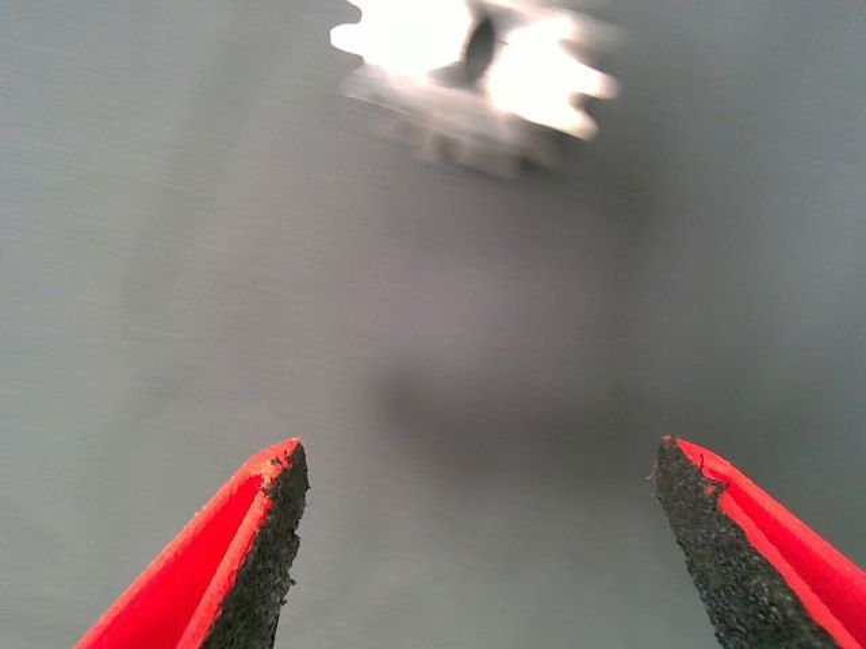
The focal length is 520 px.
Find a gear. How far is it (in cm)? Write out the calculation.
Position in the image: (482, 77)
Opposite edges: (344, 87), (616, 87)
Size in the image = 616 - 344 = 272 px
Real size ≈ 6.0 cm
Depth = focal length × real size / size in the image = 520 × 6.0 / 272 = 11.5 cm
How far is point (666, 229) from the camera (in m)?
0.127
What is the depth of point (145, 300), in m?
0.136
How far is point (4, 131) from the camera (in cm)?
12.0
